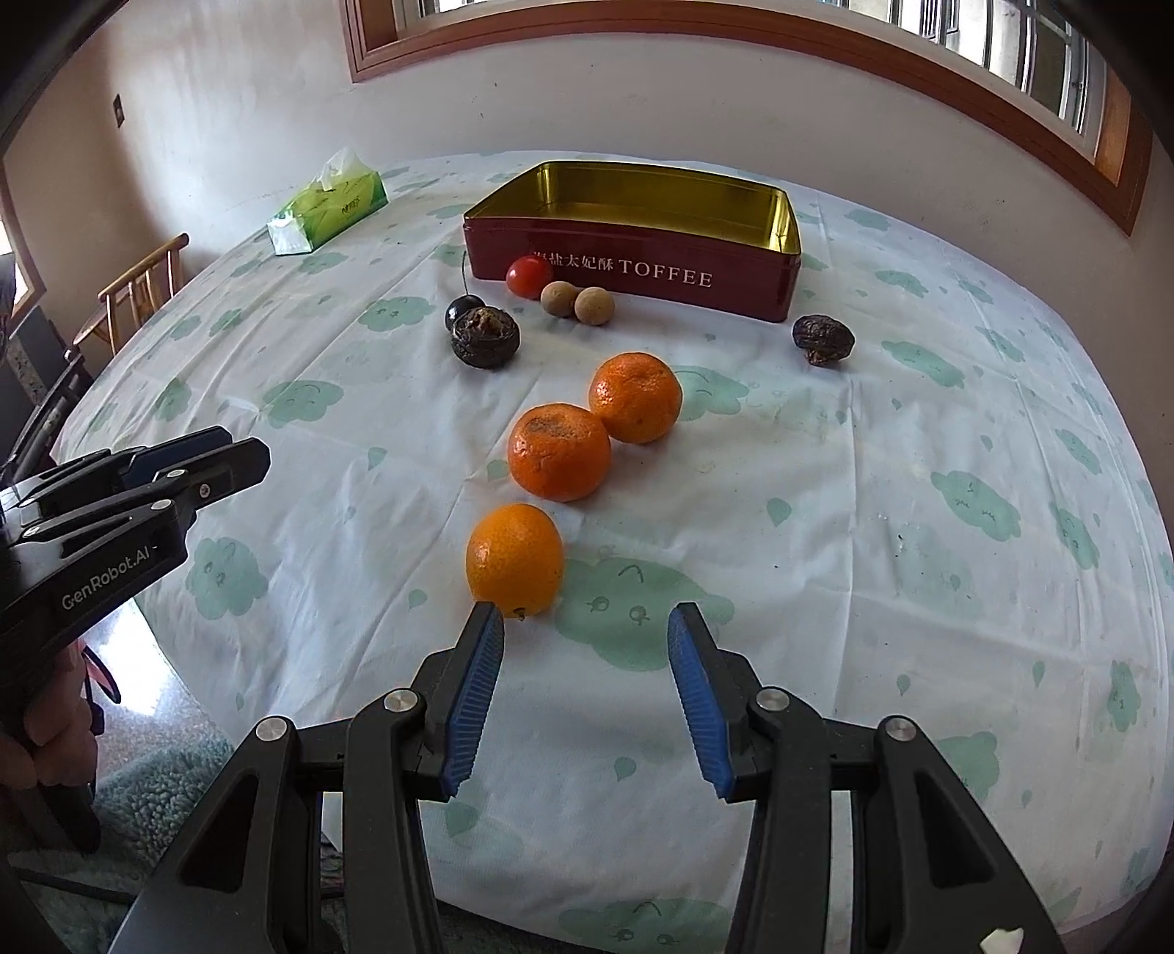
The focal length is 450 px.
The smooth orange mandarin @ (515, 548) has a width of 1.3 inches.
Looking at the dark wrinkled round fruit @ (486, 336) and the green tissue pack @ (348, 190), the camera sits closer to the dark wrinkled round fruit.
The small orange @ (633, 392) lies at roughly 7.3 inches from the camera.
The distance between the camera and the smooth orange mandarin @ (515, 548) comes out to 5.7 inches.
